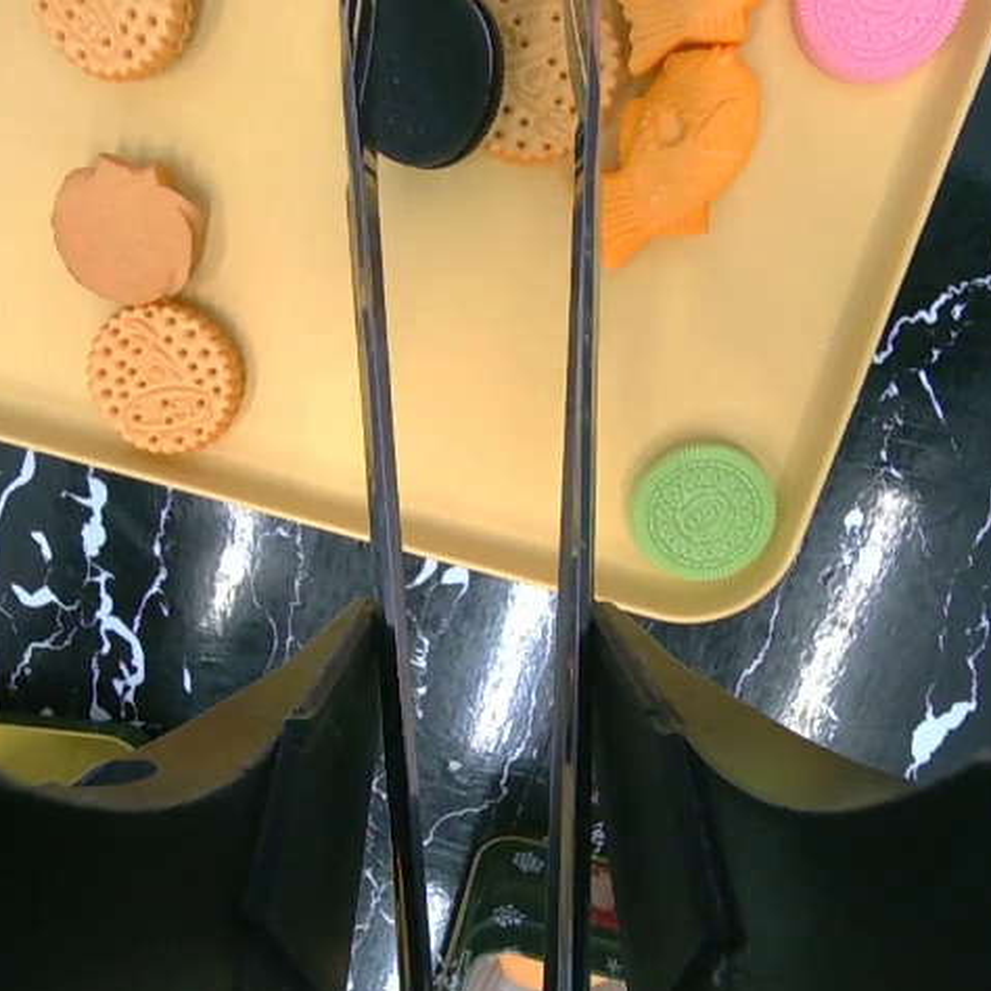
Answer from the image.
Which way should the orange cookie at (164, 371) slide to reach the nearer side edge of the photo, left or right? left
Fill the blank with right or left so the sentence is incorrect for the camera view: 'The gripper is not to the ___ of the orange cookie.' right
